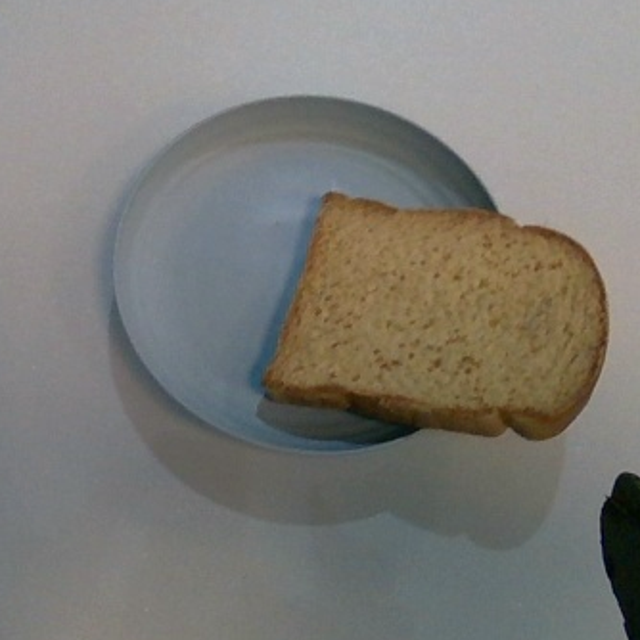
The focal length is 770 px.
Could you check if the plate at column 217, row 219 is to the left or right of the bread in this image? left
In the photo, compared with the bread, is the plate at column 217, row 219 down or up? up
